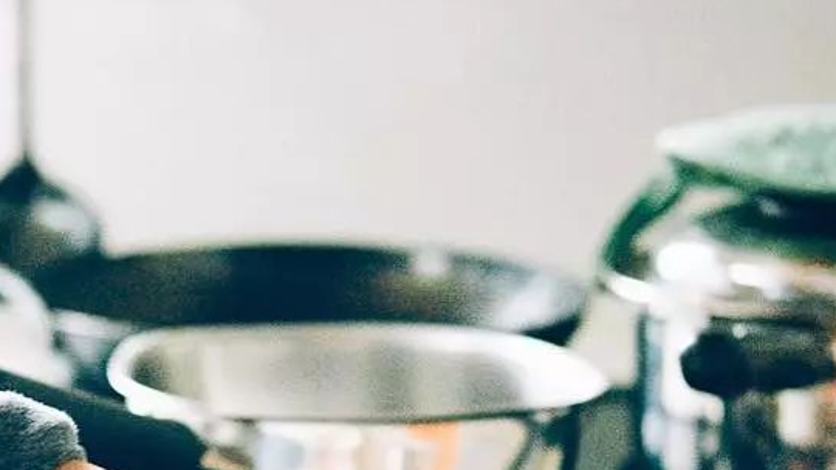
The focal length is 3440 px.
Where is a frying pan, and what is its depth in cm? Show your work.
Location: (291, 292)
Edge pixels: (45, 299), (582, 288)
Apparent size = √((582 - 45)² + (299 - 288)²) = 537 px
Actual size ≈ 27.6 cm
Distance from the camera = focal length × actual size / apparent size = 3440 × 27.6 / 537 = 176.8 cm
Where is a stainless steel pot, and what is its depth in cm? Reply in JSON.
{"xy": [350, 441], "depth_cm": 138.1}
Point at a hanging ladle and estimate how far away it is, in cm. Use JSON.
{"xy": [25, 192], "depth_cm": 190.2}
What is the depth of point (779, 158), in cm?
156.2
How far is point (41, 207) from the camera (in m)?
1.90
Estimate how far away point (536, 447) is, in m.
1.41
